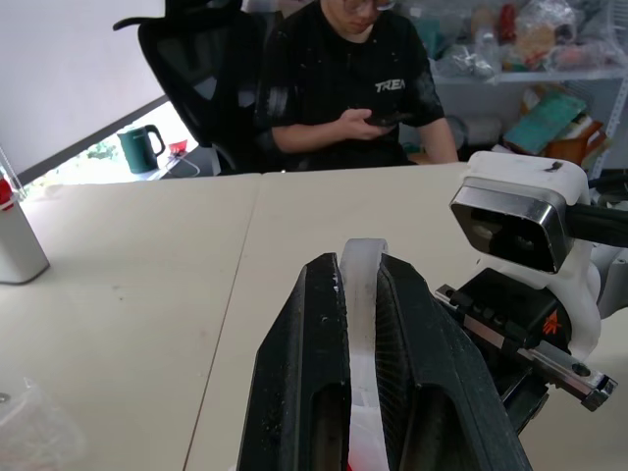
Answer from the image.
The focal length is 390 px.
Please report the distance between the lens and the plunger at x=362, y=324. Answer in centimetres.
9.4 centimetres.
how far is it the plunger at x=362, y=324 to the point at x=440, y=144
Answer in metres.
1.055 metres.
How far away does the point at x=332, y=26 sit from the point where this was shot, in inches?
36.1 inches.
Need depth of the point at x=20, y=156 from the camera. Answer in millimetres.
893 millimetres.
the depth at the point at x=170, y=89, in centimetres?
99.4 centimetres.
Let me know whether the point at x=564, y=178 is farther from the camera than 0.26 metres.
Nope.
